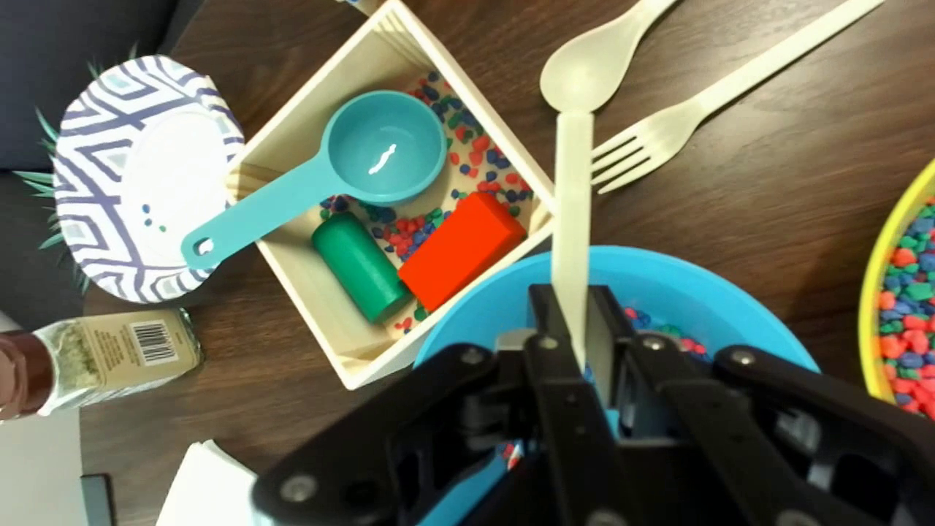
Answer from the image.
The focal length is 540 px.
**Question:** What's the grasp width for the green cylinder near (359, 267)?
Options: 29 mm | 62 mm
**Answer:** 29 mm

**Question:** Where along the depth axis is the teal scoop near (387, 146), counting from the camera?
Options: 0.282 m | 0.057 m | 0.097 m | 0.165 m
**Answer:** 0.282 m

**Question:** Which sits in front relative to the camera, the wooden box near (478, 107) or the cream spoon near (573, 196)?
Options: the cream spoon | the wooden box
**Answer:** the cream spoon

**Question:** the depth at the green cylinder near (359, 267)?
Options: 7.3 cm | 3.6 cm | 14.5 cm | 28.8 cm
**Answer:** 28.8 cm

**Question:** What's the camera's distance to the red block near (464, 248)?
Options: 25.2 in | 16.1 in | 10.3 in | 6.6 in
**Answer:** 10.3 in

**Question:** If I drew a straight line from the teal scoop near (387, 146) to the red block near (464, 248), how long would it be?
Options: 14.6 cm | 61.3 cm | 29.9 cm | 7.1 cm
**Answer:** 7.1 cm

